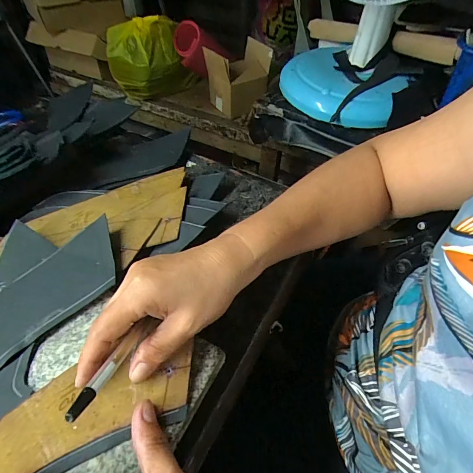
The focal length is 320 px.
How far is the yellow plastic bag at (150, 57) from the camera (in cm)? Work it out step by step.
Edge pixels: (133, 18), (161, 96)
Physical size ≈ 26.6 cm
Size in pixels = √((161 − 133)² + (96 − 18)²) = 83 px
Distance from the camera = focal length × physical size / size in pixels = 320 × 26.6 / 83 = 102.6 cm
